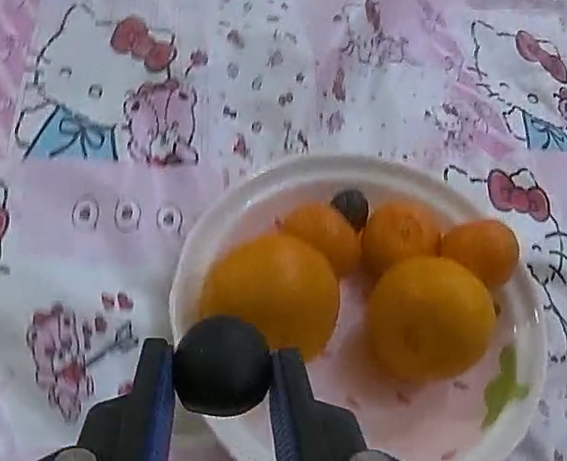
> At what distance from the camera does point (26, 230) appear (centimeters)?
Around 24.9 cm.
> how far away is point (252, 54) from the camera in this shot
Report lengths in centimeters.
Around 33.8 cm.
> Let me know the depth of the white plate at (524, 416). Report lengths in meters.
Around 0.239 m.
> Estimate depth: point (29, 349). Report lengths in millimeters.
Around 224 mm.
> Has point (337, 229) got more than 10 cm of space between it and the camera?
Yes.
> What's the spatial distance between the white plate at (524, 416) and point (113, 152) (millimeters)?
Around 258 mm.
